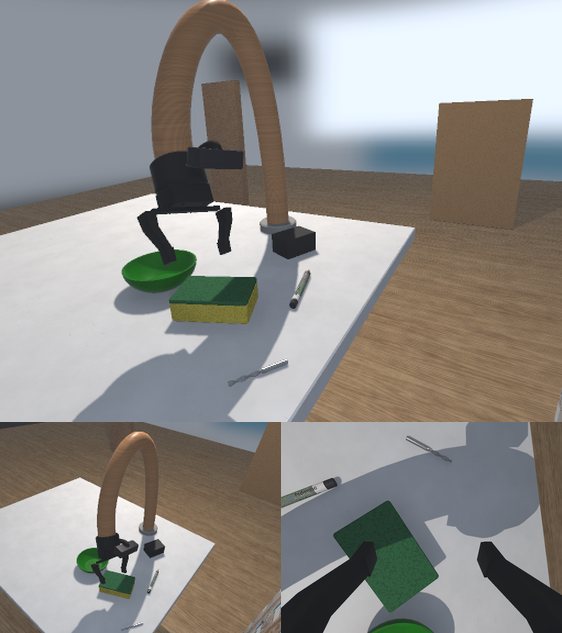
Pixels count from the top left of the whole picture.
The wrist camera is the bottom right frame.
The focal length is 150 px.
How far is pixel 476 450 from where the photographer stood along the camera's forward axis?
0.228 metres

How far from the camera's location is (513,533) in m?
0.243

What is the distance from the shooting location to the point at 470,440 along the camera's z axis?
0.226m

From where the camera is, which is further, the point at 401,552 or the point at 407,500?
the point at 407,500

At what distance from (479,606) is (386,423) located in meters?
0.297

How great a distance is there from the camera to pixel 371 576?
0.172 metres

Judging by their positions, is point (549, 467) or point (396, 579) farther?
point (549, 467)

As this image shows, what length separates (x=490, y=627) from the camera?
0.786 feet

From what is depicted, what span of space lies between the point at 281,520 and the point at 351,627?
6.42 inches

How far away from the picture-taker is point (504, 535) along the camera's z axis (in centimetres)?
24.0

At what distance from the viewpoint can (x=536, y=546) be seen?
0.251 metres

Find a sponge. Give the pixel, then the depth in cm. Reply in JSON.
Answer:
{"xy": [393, 554], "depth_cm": 17.5}

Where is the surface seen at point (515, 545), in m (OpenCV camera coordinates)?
(0.152, 0.029, 0.244)

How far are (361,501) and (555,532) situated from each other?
1388 mm

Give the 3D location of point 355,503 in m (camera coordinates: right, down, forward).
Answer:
(-0.088, -0.032, 0.200)

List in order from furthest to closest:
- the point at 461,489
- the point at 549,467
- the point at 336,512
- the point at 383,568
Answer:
the point at 549,467, the point at 461,489, the point at 336,512, the point at 383,568

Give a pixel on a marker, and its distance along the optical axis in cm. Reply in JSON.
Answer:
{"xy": [308, 492], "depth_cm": 18.0}

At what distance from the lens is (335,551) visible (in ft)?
0.645

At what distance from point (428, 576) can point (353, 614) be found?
116 mm
